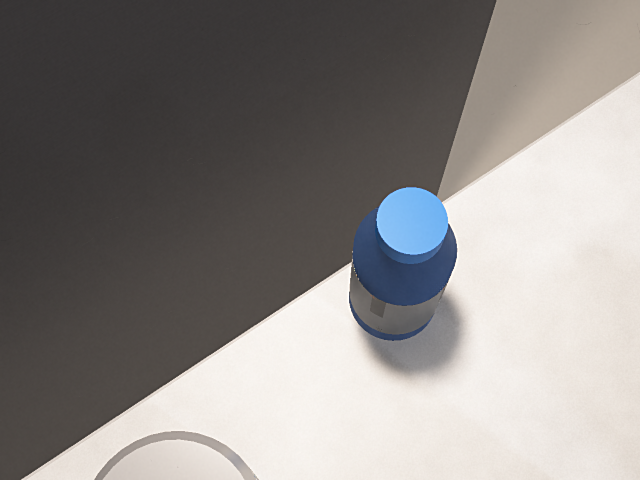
(1) Depth to the bottle seen at (401, 264), please.
A) 0.840 meters
B) 0.405 meters
C) 0.094 meters
D) 0.195 meters
Solution: B)
(2) From the camera, how far is the point at (436, 47)?
A) 0.763 meters
B) 0.485 meters
C) 0.196 meters
D) 0.308 meters
Solution: A)
(3) what is distance of the point at (412, 335) to the camera
A) 0.499 meters
B) 0.880 meters
C) 0.160 meters
D) 0.283 meters
Solution: A)
(4) Estimate the camera's range to the point at (286, 145).
A) 0.428 meters
B) 0.246 meters
C) 1.296 meters
D) 0.744 meters
Solution: D)
(5) please estimate depth for the point at (13, 296)
A) 0.673 meters
B) 1.119 meters
Solution: A)
(6) Report the point-to-point distance between the point at (436, 47) and the bottle seen at (401, 264).
A) 0.714 meters
B) 0.399 meters
C) 0.223 meters
D) 1.278 meters
Solution: B)
(7) Please report the distance between the lens and the point at (498, 79).
A) 3.981 meters
B) 1.361 meters
C) 2.328 meters
Solution: B)
(8) closer to camera: the point at (378, 224) or the point at (346, 226)?
A) the point at (346, 226)
B) the point at (378, 224)
Solution: B)
